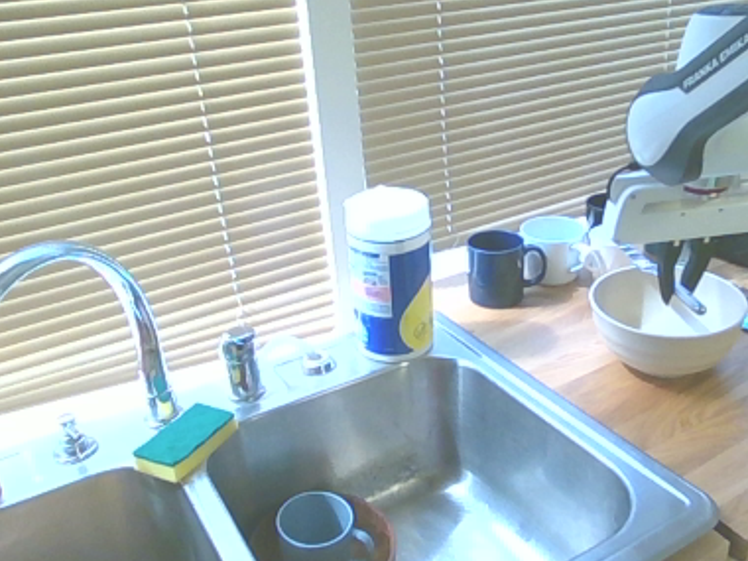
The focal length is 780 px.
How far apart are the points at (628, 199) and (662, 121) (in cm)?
17.7
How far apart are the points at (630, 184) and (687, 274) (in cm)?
15.5
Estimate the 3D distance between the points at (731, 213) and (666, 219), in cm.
7.5
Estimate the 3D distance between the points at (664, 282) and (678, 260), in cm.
4.2
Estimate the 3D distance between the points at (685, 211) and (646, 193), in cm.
5.6
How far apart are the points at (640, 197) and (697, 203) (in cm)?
7.0
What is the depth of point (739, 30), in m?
0.569
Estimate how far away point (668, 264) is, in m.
0.890
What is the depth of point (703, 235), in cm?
86.6
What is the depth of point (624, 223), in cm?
84.1
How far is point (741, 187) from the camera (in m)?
0.826
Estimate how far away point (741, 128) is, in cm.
66.1
